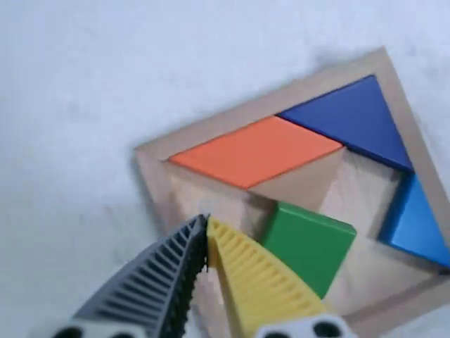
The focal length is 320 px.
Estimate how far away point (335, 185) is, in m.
0.147
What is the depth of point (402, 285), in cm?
14.9
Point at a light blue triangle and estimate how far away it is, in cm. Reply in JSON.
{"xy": [415, 222], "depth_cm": 14.0}
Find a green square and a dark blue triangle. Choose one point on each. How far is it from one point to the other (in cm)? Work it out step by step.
Green square: pixel (309, 240), depth ≈ 13.4 cm
Dark blue triangle: pixel (351, 116), depth ≈ 13.9 cm
Offset in the image plane ≈ 5.7 cm
Depth offset = 13.9 - 13.4 = 0.5 cm
Straight-line distance = √(offset in the image plane² + depth offset²) = √(5.7² + 0.5²) = 5.7 cm
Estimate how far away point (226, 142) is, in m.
0.137
